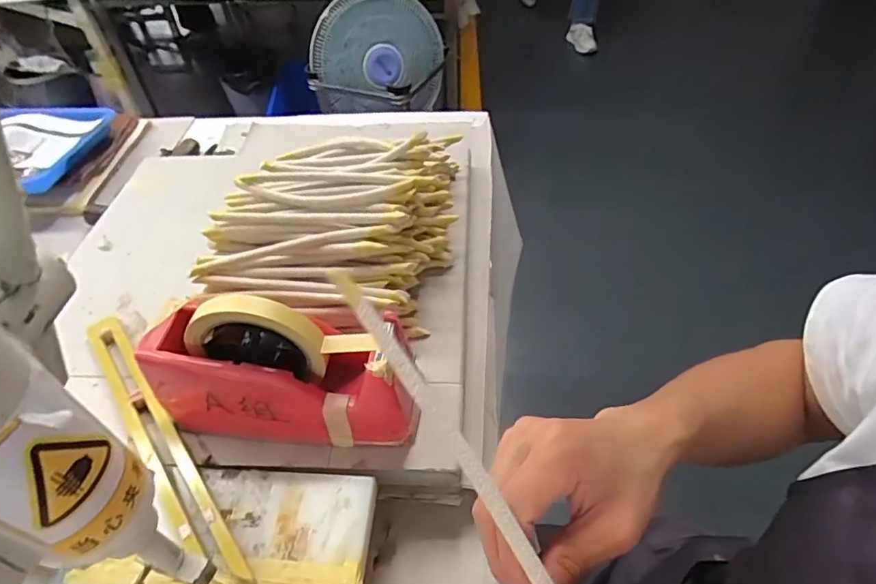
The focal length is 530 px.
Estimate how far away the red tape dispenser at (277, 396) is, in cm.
40.4
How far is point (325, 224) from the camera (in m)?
0.500
